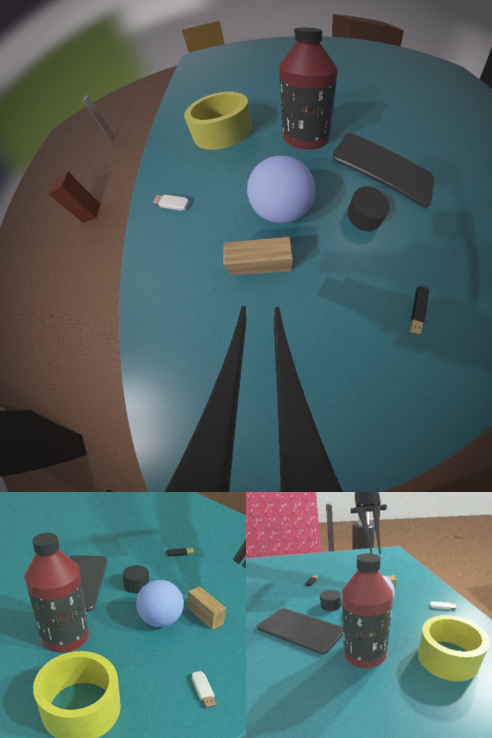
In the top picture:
how far ahead of the gripper tips is the USB stick along its axis
Roughly is fine. Use a full sentence.
Looking down the gripper's axis, the fingertips are behind the USB stick by 3 centimeters.
Is the gap between the fingertips and the cap smaller than 7 centimeters?
No.
how far is the roll of tape away from the gripper tips
Roughly is fine. Use a full sentence.
The straight-line distance between the gripper tips and the roll of tape is 24 centimeters.
